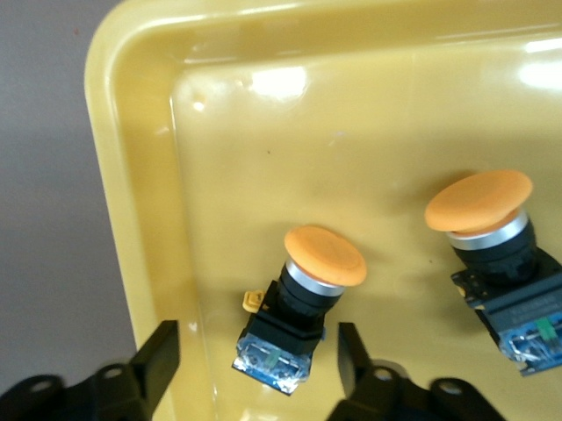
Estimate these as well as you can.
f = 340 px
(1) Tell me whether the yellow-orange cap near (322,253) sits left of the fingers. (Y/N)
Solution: N
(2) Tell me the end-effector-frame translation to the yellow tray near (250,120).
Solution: 0.004m left, then 0.103m up, then 0.009m forward
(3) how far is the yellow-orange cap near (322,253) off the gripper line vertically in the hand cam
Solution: 0.043m up
